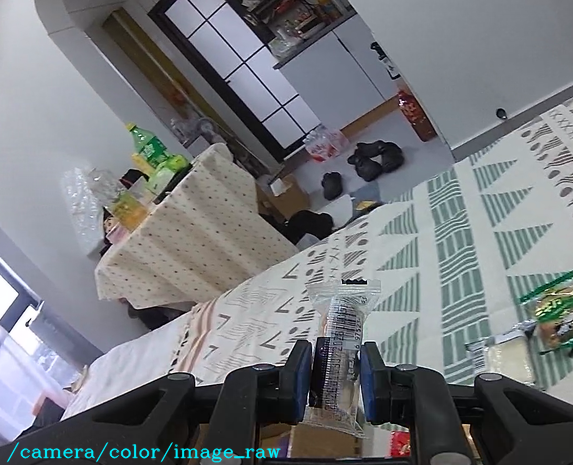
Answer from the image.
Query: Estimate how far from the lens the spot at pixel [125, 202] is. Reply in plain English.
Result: The depth is 100 cm.
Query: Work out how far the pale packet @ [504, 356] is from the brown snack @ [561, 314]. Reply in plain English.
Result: Looks like 6 cm.
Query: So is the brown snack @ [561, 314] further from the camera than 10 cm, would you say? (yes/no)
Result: yes
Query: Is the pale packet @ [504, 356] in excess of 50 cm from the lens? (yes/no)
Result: no
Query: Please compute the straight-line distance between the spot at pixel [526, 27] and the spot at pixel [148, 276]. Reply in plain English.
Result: Around 158 cm.
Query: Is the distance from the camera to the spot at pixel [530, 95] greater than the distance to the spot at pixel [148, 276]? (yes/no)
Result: yes
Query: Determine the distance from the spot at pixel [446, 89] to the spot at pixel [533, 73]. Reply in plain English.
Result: It comes to 38 cm.
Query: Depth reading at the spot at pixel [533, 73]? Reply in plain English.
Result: 123 cm or so.
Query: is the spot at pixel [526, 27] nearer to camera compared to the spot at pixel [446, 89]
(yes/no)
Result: yes
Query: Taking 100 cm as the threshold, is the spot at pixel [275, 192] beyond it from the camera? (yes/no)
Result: yes
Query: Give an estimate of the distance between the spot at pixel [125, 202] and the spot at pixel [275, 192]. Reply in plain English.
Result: It's about 140 cm.
